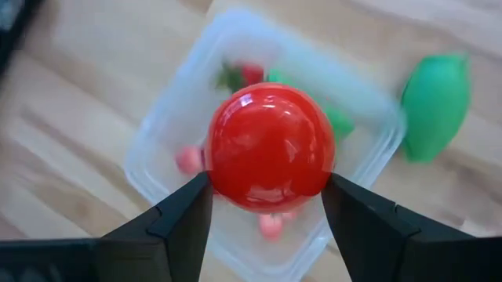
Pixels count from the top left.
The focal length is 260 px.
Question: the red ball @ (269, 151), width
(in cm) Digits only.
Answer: 5.1

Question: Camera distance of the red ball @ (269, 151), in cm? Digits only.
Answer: 9.1

